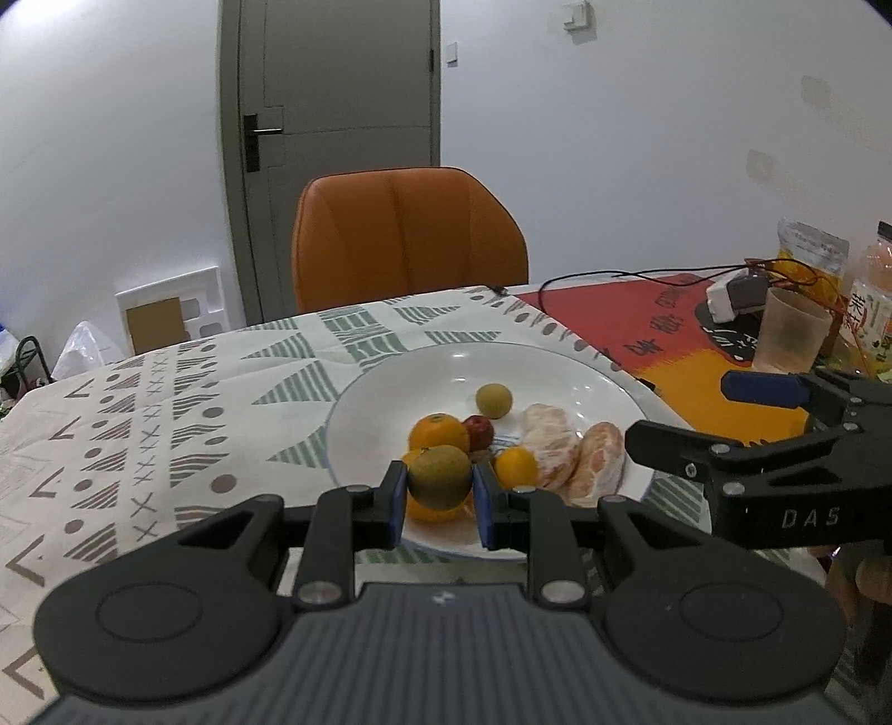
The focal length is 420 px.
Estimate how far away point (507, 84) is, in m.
1.10
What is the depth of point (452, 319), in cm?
46.1
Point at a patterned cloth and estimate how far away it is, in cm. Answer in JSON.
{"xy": [122, 454], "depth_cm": 26.0}
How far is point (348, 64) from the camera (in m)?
1.25
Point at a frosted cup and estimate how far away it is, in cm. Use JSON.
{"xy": [794, 328], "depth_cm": 30.7}
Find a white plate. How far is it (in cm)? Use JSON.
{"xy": [369, 424], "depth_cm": 27.2}
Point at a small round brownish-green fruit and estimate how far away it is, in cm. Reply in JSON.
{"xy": [494, 399], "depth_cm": 29.9}
